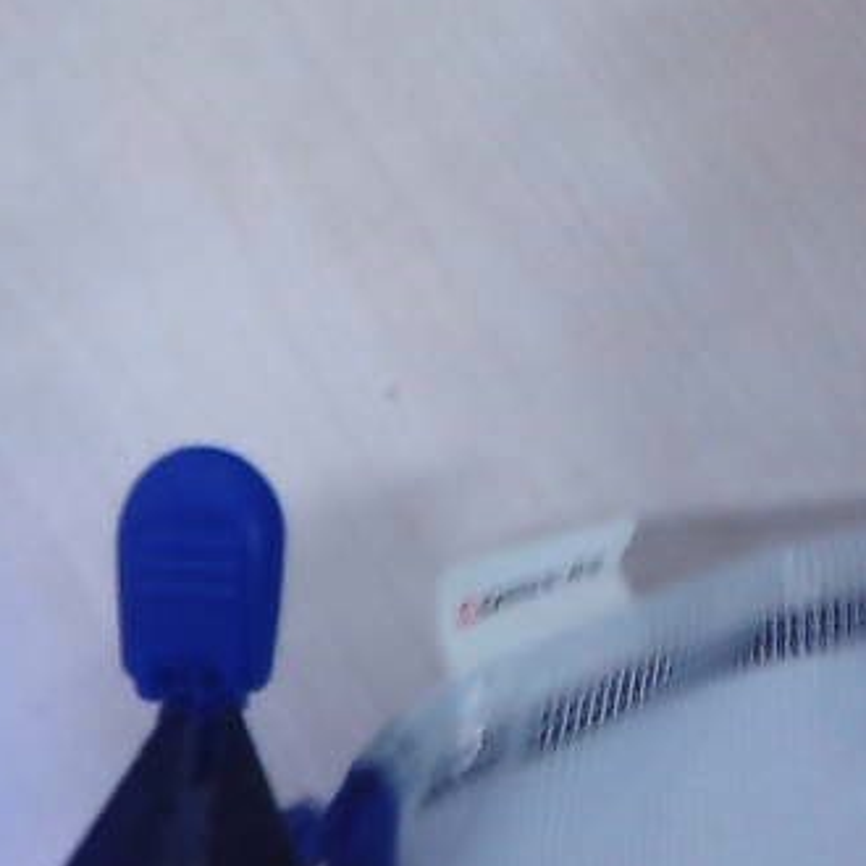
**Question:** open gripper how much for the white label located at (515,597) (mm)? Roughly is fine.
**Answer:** 18 mm

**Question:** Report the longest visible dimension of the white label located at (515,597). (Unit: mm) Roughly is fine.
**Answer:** 40 mm

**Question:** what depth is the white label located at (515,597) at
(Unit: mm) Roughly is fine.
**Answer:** 246 mm

